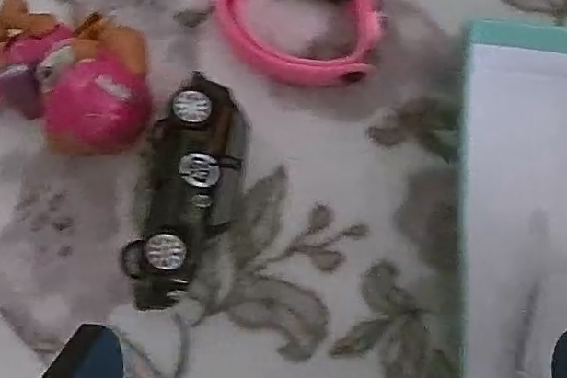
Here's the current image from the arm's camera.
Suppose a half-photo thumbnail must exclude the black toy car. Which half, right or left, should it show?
right
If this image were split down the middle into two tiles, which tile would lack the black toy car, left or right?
right
